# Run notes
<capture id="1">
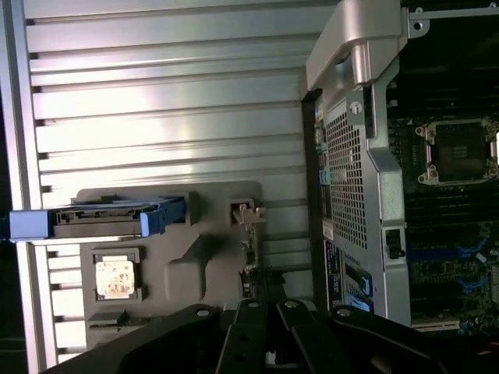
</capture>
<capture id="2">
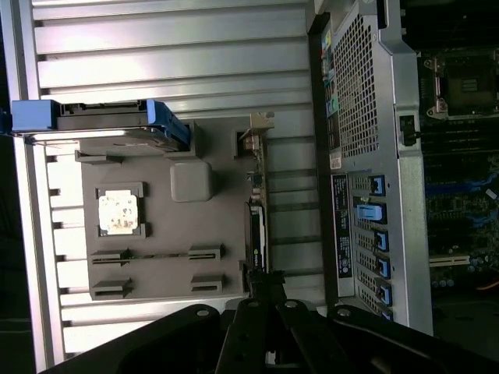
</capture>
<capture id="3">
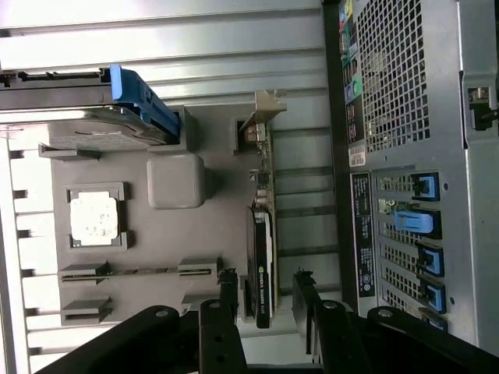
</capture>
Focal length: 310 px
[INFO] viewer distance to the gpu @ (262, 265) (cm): 22.8
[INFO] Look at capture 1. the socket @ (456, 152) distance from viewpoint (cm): 35.3
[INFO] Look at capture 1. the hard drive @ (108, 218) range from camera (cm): 21.6
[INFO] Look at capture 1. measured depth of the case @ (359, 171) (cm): 23.5
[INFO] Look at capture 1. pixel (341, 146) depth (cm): 27.6
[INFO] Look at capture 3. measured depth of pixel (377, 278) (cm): 29.2
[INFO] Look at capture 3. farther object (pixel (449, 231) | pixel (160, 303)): pixel (160, 303)
